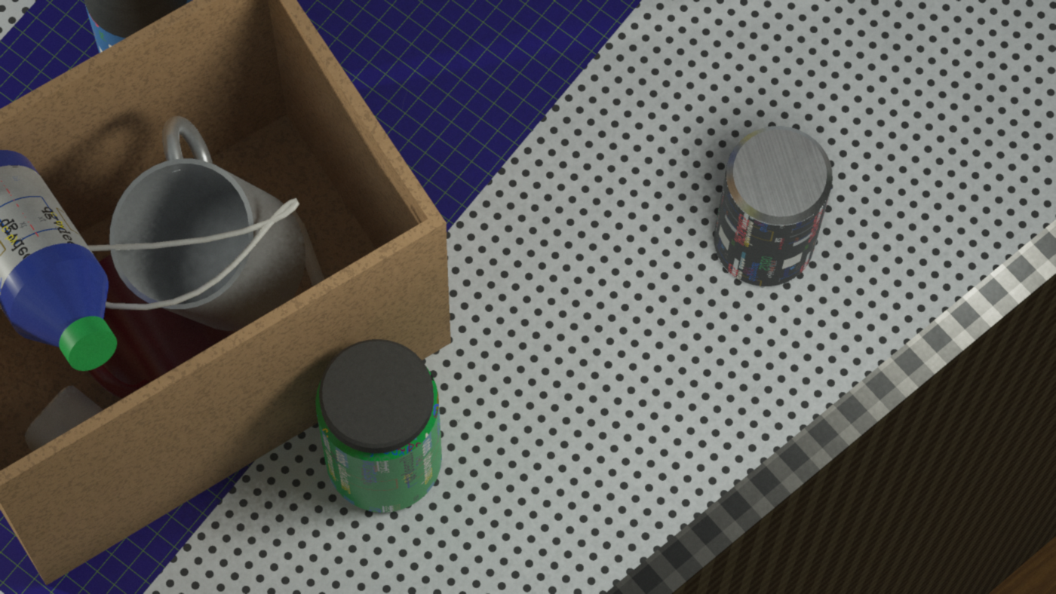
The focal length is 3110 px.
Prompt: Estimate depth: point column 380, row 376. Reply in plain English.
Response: In this image, the depth of point column 380, row 376 is roughly 1.85 m.

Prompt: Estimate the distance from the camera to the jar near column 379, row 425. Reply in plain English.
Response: From where the picture was taken, the jar near column 379, row 425 is about 1.84 m away.

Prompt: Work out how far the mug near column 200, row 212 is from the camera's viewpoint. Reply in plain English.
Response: The camera is separated from the mug near column 200, row 212 by 1.93 m.

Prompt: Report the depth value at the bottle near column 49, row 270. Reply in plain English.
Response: In this image, the depth of the bottle near column 49, row 270 is roughly 1.78 m.

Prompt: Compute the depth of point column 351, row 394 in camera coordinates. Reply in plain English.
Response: The photo places point column 351, row 394 at a depth of 1.85 m.

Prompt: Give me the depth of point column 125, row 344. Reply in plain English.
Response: Point column 125, row 344 sits 1.93 m from the camera.

